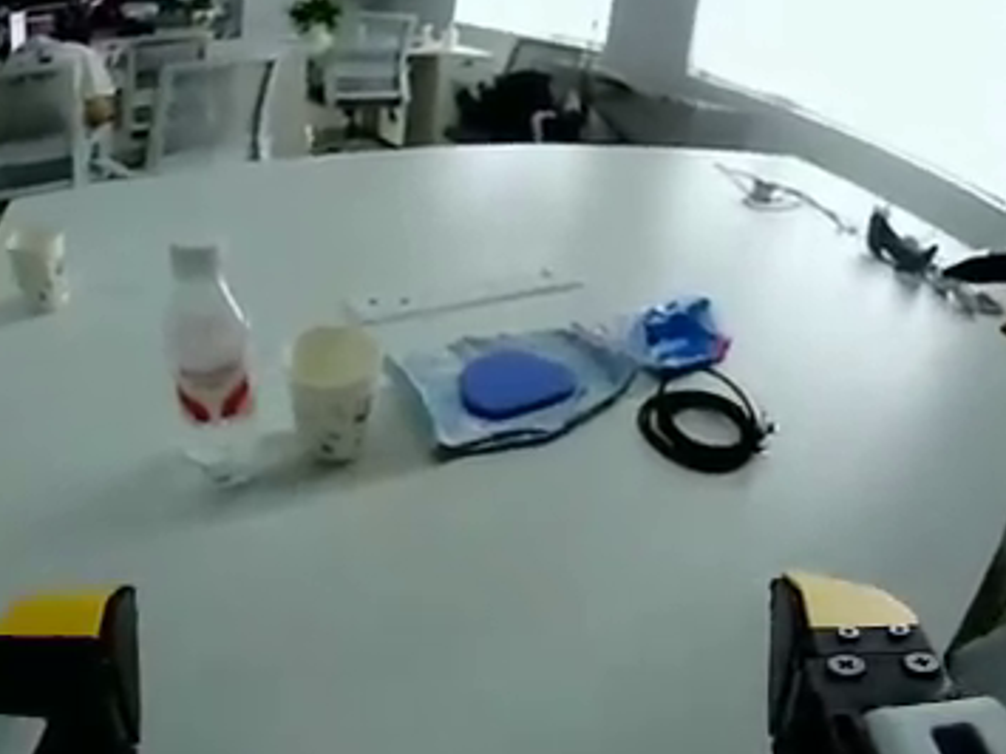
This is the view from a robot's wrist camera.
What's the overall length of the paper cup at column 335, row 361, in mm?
It's about 99mm long.

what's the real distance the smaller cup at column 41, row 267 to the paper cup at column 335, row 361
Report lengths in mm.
Close to 377mm.

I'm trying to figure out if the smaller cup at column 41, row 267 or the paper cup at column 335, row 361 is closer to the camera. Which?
The paper cup, by the look of it.

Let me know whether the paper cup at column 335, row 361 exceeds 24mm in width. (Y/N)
Y

